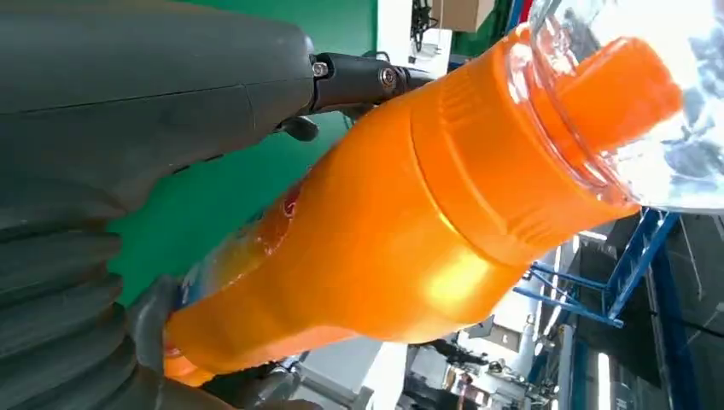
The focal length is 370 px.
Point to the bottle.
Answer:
(401, 222)

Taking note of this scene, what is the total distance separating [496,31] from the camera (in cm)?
222.7
